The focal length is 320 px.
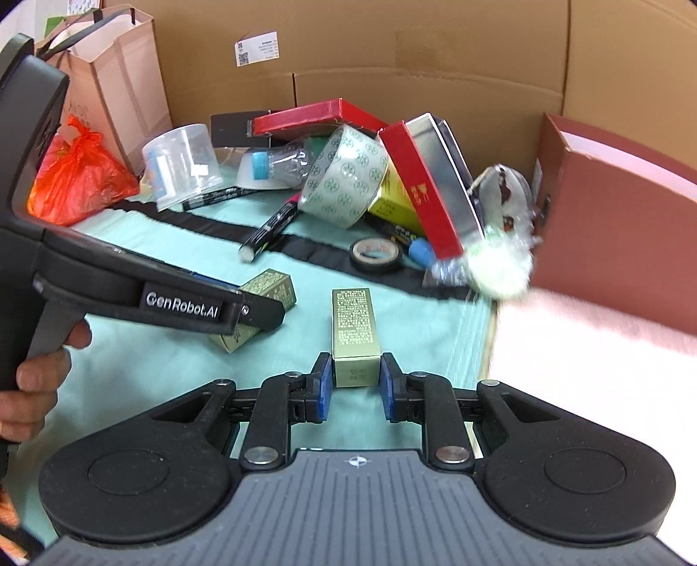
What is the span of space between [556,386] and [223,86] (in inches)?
20.52

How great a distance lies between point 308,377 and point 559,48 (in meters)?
0.367

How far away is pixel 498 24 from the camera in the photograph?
0.762ft

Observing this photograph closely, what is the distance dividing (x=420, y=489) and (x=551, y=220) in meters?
0.190

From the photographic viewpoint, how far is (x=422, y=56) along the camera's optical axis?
289 mm

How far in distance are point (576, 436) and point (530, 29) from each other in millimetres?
359

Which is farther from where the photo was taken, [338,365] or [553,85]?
[553,85]

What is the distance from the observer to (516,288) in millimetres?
207

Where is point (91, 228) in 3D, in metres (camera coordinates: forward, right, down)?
(0.340, -0.364, -0.084)

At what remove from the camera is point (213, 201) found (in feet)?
1.170

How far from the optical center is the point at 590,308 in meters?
0.197

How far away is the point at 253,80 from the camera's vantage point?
37.4 cm

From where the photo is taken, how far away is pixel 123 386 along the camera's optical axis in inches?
6.66

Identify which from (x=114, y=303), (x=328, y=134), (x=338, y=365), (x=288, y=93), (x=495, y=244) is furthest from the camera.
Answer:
(x=288, y=93)

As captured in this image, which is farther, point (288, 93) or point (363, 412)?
point (288, 93)

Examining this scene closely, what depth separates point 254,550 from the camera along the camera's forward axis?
3.6cm

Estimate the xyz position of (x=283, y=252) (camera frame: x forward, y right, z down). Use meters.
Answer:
(0.268, -0.061, -0.031)
